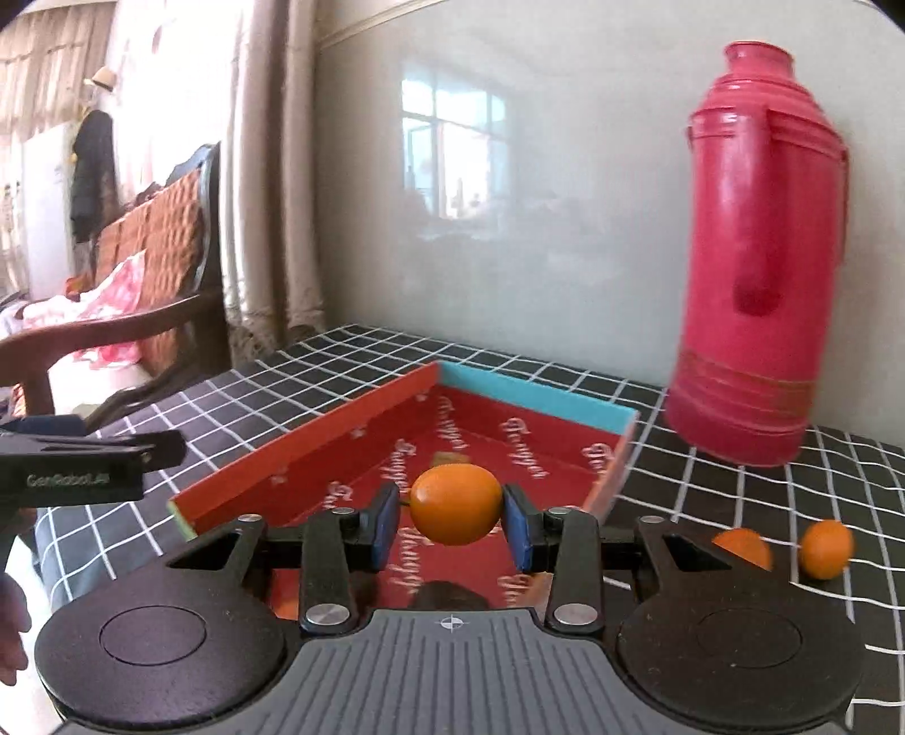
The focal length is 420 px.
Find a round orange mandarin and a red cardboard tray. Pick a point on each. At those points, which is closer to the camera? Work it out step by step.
Round orange mandarin: at (456, 505), depth ≈ 11.6 cm
Red cardboard tray: at (317, 447), depth ≈ 25.0 cm
Comparison: 11.6 < 25.0
Closer: round orange mandarin
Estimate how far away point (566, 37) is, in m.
0.36
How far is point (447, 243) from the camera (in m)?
0.55
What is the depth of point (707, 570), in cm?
6.8
